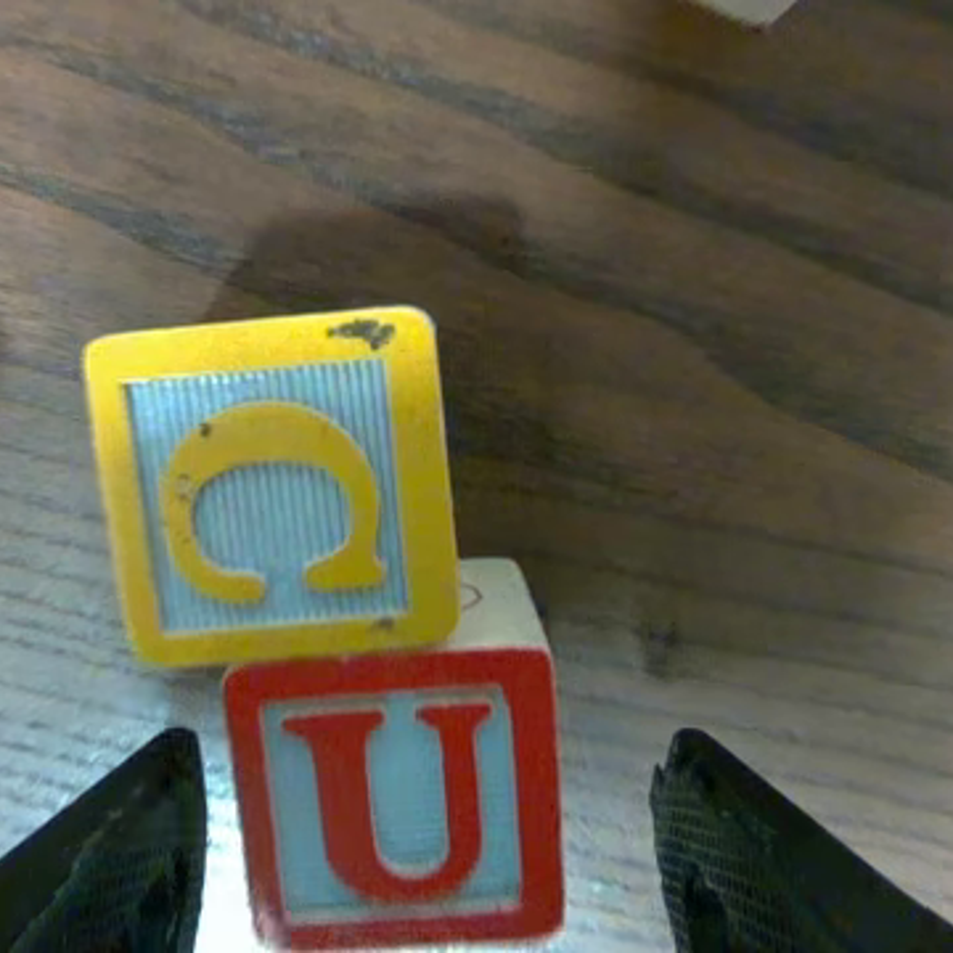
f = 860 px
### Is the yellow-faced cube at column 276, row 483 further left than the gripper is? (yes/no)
Yes.

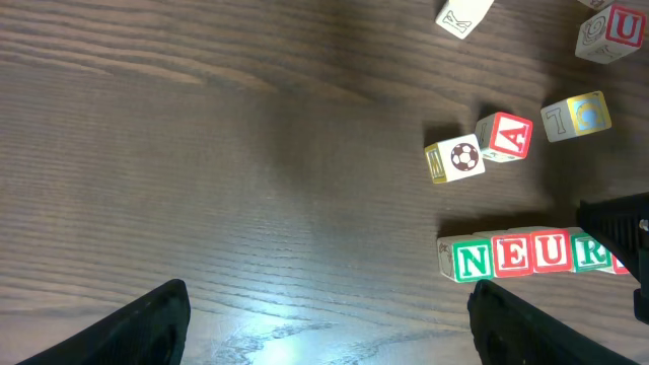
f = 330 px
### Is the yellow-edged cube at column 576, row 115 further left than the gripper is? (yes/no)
No.

